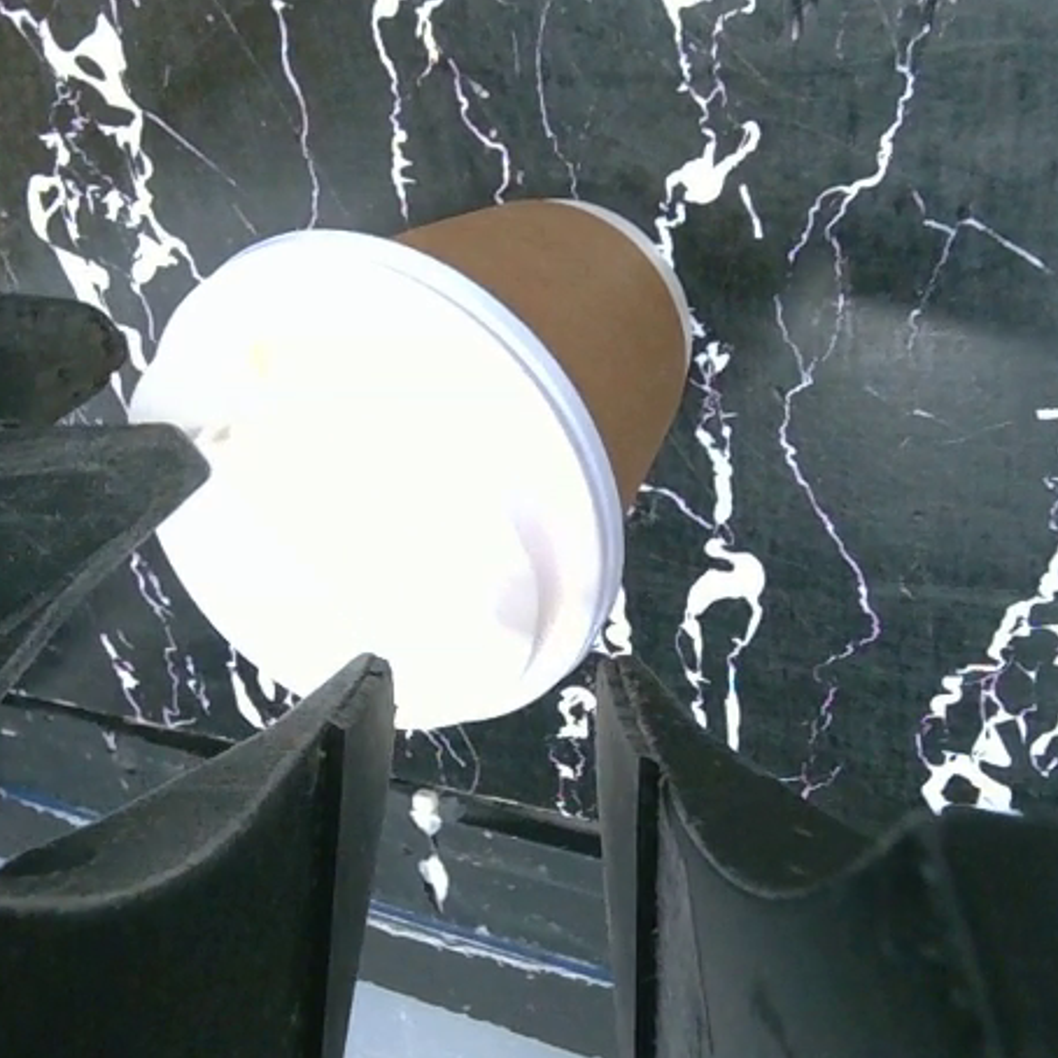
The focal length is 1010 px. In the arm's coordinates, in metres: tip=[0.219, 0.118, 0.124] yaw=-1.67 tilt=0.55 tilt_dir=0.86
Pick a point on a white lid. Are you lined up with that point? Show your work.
White lid: at (397, 527)
Where the gripper would land: (524, 629)
Offset right in the image ≈ -0.022 m
Offset up in the image ≈ 0.013 m
Image right, in the arm's axes = (cos(yaw), sin(yaw)) = (cos(-1.67), sin(-1.67)) = (-0.099, -0.995)
Image up, in the arm's axes = (-sin(yaw), cos(yaw)) = (0.995, -0.099)
Move = offset right × image right + offset up × image up = -0.022 × (-0.099, -0.995) + 0.013 × (0.995, -0.099) = (0.015, 0.021) m
Target = tip + move = (0.219, 0.118) + (0.015, 0.021) = (0.234, 0.139) m
Distance to move = √(0.015² + 0.021²) = 0.026 m
Lined up (within 0.02 m)? 0.026 ≥ 0.02, so no
